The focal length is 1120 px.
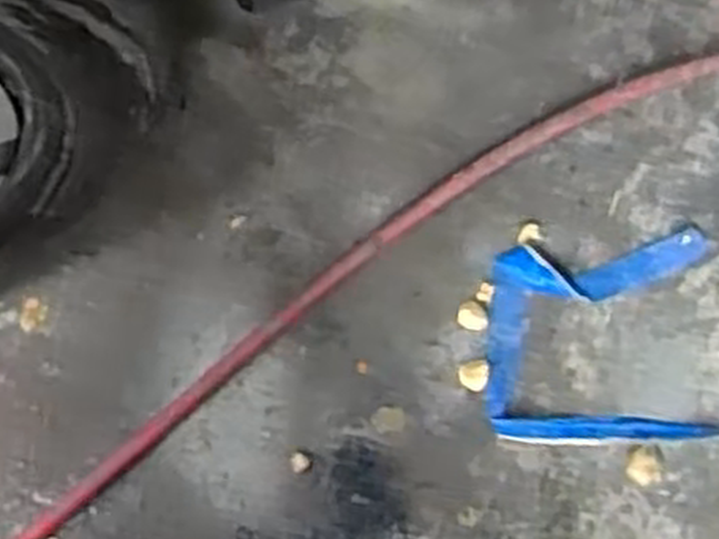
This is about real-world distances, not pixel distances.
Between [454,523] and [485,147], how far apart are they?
29.4 centimetres

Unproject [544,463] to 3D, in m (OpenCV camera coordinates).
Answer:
(0.140, 0.147, 0.846)

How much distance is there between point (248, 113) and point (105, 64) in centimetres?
32.6

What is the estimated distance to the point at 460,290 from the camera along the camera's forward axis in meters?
0.87

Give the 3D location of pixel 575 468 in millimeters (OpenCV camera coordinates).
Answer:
(163, 150, 844)

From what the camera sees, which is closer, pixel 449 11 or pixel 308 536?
pixel 308 536

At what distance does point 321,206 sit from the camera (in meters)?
0.89

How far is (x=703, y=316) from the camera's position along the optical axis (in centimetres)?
86.6

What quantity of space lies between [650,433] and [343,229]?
0.927 feet

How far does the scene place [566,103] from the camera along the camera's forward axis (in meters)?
0.90

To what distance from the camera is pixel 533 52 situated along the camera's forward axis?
36.02 inches

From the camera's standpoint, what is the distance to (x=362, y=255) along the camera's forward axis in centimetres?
87.6

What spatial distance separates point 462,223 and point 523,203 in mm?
52

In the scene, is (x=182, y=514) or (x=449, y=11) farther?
(x=449, y=11)

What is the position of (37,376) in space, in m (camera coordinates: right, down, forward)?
(-0.250, 0.083, 0.868)

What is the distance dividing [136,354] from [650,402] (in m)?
0.40

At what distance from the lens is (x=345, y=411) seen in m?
0.86

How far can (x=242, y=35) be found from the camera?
92.7cm

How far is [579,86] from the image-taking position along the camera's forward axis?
2.959 ft

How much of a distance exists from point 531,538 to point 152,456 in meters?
0.29
